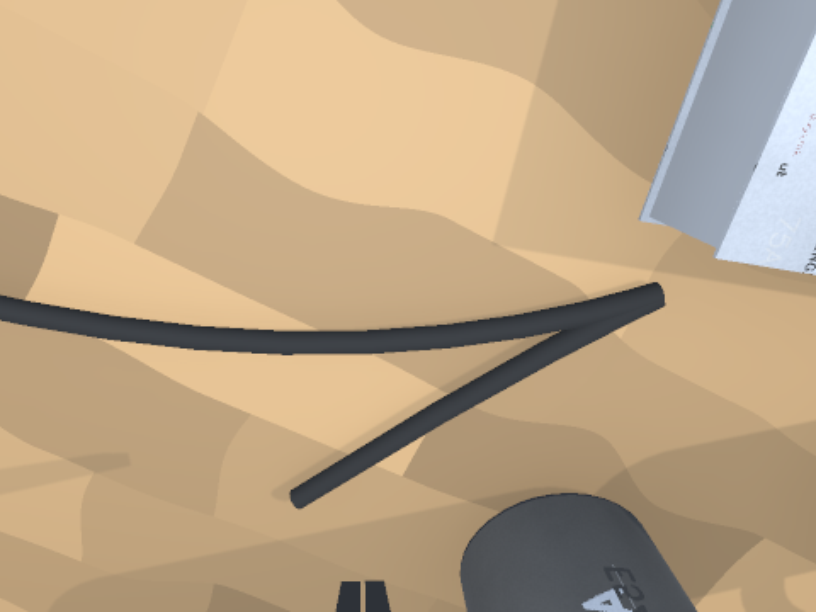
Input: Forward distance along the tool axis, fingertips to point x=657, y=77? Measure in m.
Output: Looks like 0.061 m.
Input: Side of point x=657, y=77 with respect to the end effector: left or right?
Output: Looks like right.
